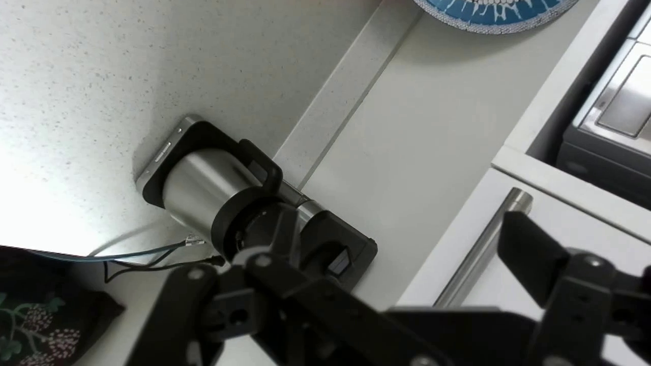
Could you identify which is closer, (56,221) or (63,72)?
(63,72)

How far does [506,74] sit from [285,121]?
1.513 feet

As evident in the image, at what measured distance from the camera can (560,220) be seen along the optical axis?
0.289 m

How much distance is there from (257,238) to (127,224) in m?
0.294

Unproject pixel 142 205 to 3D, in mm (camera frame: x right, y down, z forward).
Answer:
(-334, 38, 671)

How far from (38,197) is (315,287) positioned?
1.999 ft

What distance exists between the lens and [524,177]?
0.300 m

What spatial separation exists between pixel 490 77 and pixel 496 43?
0.077 m

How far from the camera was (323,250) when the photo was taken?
52.7 centimetres

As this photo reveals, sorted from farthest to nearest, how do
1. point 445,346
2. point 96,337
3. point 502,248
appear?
point 96,337 → point 502,248 → point 445,346

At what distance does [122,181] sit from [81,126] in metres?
0.118

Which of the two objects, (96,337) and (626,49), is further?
(96,337)

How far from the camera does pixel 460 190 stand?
684 mm

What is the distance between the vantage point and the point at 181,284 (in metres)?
0.101

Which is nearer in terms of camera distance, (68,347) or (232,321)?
(232,321)

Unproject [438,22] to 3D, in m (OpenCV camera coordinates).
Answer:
(0.240, -0.353, 0.814)

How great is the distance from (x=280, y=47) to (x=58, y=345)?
0.836 metres

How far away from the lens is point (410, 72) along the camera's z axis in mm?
805

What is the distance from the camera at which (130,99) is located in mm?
567

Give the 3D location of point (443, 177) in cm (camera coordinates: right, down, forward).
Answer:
(21.8, -1.4, 70.6)

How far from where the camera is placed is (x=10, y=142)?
1.586ft

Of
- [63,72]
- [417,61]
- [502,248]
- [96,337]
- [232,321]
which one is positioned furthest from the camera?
[96,337]

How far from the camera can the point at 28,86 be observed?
1.539ft
